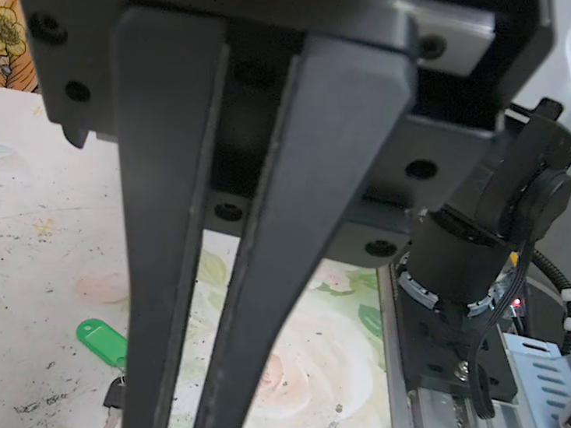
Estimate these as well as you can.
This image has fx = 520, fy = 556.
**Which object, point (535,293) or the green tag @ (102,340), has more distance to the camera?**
point (535,293)

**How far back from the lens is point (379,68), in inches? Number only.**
3.7

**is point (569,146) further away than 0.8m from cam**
no

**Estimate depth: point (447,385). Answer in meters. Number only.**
0.371

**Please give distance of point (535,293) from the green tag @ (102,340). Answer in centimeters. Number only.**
35.5

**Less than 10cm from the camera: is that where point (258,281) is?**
yes

